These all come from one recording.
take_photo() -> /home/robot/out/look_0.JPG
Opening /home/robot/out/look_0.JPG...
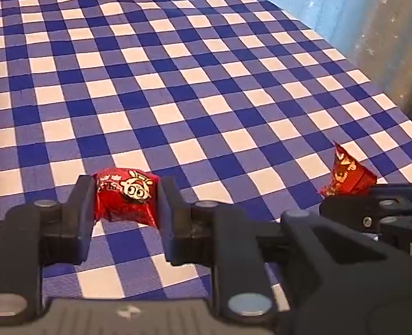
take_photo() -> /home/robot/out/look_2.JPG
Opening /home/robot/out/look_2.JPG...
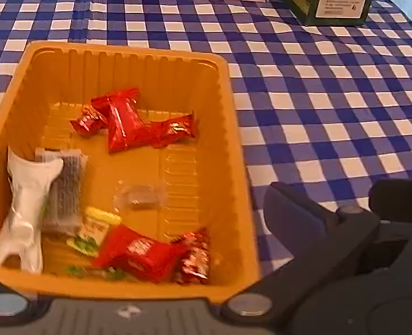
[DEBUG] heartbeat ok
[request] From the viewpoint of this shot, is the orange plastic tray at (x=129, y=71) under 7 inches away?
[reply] no
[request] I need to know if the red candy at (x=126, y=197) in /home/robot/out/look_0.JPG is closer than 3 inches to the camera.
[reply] no
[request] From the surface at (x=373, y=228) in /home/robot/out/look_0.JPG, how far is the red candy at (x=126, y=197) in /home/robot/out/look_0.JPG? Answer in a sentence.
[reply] Between the surface at (x=373, y=228) in /home/robot/out/look_0.JPG and the red candy at (x=126, y=197) in /home/robot/out/look_0.JPG, the distance is 4.5 inches.
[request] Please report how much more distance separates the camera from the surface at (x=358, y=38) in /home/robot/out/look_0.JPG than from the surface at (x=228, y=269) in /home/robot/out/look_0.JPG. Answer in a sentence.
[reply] The surface at (x=358, y=38) in /home/robot/out/look_0.JPG is farther from the camera than the surface at (x=228, y=269) in /home/robot/out/look_0.JPG by 46.1 inches.
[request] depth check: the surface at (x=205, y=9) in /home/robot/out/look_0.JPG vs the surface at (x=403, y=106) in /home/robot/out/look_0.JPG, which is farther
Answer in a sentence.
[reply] Between the surface at (x=403, y=106) in /home/robot/out/look_0.JPG and the surface at (x=205, y=9) in /home/robot/out/look_0.JPG, the one that lies farther from the camera is the surface at (x=403, y=106) in /home/robot/out/look_0.JPG.
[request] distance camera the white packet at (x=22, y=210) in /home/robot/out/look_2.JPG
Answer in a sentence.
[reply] Measured from the camera, the white packet at (x=22, y=210) in /home/robot/out/look_2.JPG is 11.7 inches away.
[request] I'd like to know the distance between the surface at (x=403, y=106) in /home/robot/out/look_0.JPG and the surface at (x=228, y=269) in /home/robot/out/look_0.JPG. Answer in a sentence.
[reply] The segment joining the surface at (x=403, y=106) in /home/robot/out/look_0.JPG and the surface at (x=228, y=269) in /home/robot/out/look_0.JPG has a length of 57.3 inches.
